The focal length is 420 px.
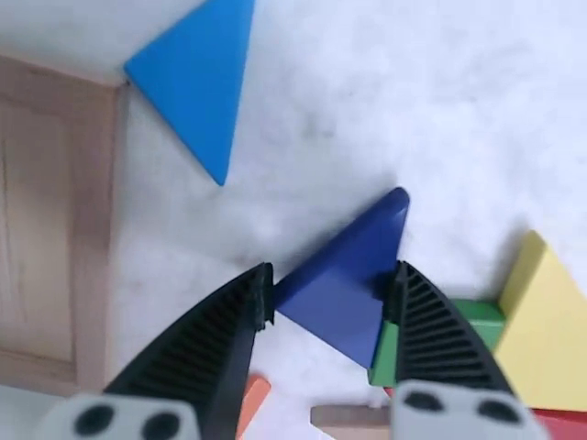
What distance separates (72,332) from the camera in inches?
5.97

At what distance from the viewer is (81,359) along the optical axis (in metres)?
0.154

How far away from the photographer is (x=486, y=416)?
7.1 cm

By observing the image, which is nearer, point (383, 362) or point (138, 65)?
point (138, 65)

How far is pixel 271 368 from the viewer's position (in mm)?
156

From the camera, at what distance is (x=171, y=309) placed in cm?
14.6

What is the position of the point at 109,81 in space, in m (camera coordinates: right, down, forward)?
(-0.040, -0.030, 0.095)

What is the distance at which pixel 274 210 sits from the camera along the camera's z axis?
120 millimetres

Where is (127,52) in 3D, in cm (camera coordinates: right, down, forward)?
(-3.8, -3.8, 9.8)

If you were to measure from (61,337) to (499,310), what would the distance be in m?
0.151

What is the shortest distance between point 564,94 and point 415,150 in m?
0.034

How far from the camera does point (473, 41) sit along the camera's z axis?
0.090 meters

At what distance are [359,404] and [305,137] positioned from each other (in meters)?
0.112

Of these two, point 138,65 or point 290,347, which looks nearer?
point 138,65

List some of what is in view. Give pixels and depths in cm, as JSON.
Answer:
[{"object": "dark blue triangle", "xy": [353, 274], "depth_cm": 11.4}, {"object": "white table", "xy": [367, 110], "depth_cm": 10.0}, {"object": "square wooden tray", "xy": [91, 229], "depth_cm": 12.4}, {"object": "light blue triangle", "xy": [203, 78], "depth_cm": 9.2}]

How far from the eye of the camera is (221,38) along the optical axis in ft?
0.290

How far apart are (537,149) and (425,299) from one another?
0.045 m
